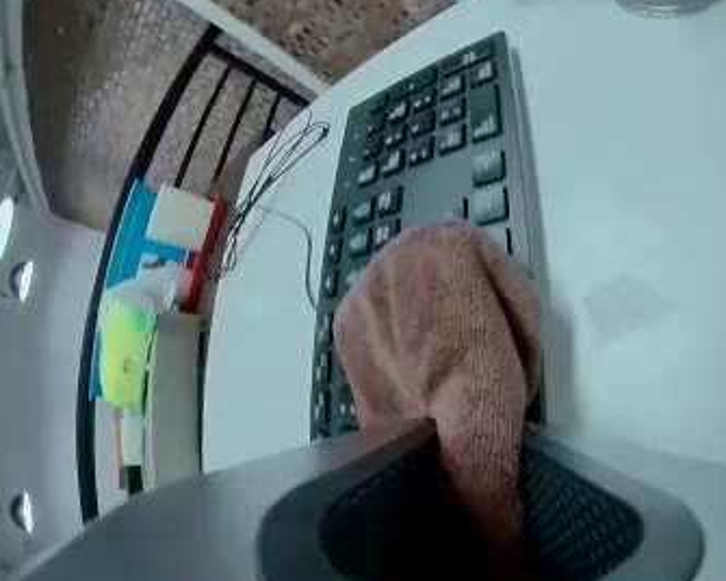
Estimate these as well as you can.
Tell me how far into the scene the brown cloth sits, measured from the camera. 105 millimetres
Give the depth of pixel column 352, row 16 relative to the camera. 1568 millimetres
depth of the flat black keyboard at pixel column 425, row 131 159 millimetres
